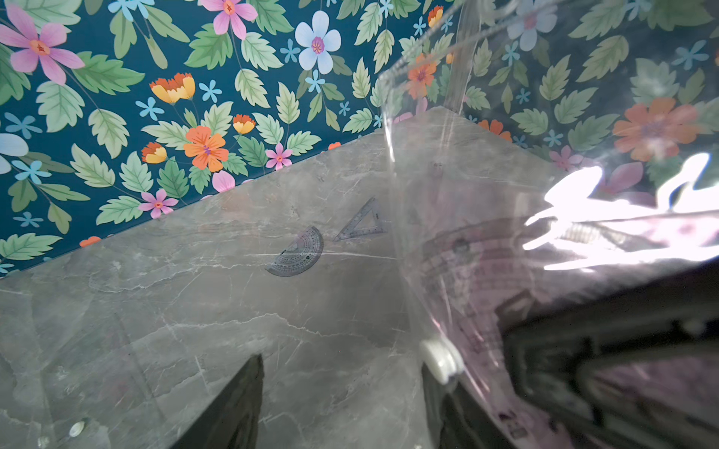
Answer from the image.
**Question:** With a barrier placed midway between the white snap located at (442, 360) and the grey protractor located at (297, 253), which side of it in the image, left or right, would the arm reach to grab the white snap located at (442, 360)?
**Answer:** Right.

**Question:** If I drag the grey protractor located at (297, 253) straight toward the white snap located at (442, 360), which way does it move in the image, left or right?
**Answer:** Right.

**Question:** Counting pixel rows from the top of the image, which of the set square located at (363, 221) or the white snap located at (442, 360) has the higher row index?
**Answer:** The white snap.

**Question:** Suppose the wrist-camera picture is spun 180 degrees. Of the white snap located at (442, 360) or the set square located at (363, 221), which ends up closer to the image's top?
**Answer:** The white snap.

